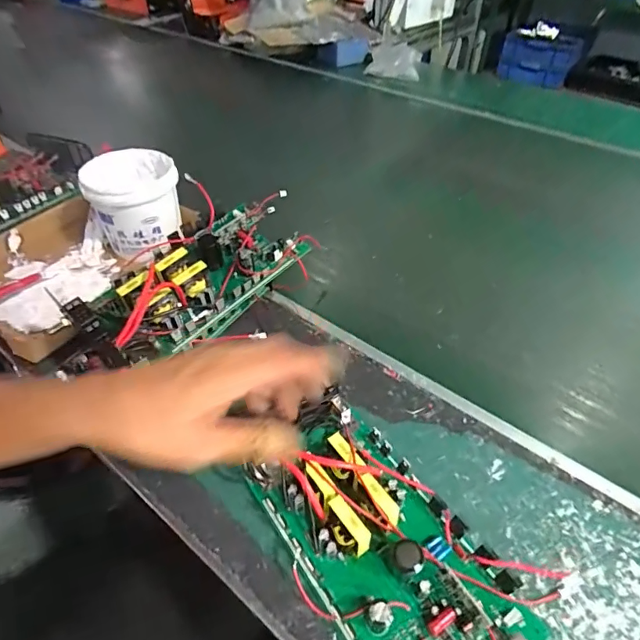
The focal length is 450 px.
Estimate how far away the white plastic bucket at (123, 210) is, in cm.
65.0
